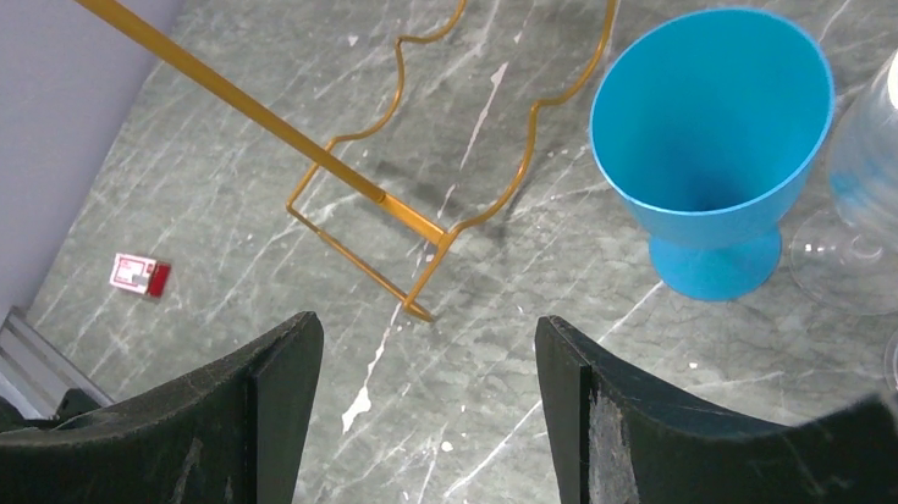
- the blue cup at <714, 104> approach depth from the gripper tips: 127mm.
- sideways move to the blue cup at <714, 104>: Right by 126mm.
